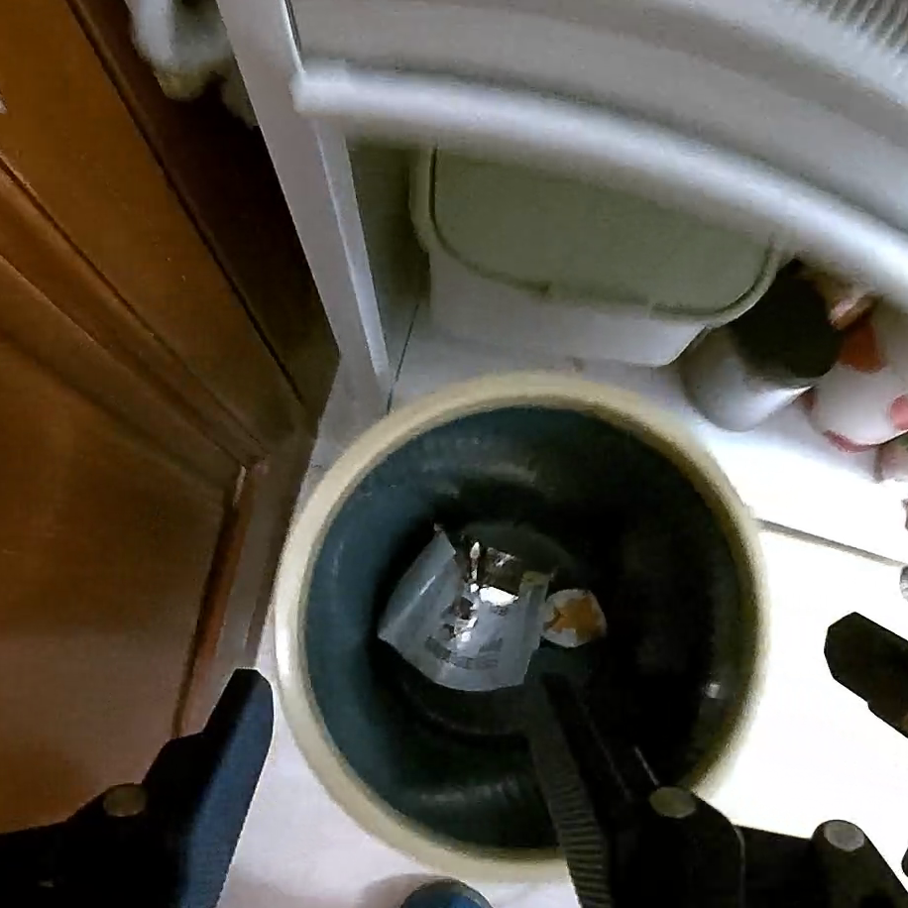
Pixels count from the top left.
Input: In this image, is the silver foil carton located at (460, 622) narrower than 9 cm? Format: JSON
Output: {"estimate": false}
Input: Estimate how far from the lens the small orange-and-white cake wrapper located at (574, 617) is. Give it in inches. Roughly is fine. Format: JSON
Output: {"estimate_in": 18}
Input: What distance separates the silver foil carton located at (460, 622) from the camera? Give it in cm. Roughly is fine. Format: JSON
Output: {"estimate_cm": 45}
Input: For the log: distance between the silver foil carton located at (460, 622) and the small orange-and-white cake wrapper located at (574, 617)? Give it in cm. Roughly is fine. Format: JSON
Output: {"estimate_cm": 9}
